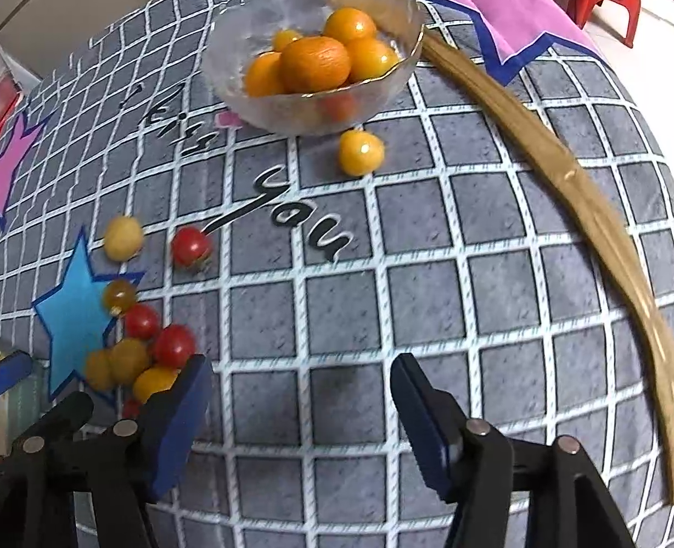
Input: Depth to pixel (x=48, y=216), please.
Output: ~0.213m
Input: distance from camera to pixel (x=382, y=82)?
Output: ~0.135m
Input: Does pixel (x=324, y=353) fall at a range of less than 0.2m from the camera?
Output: Yep
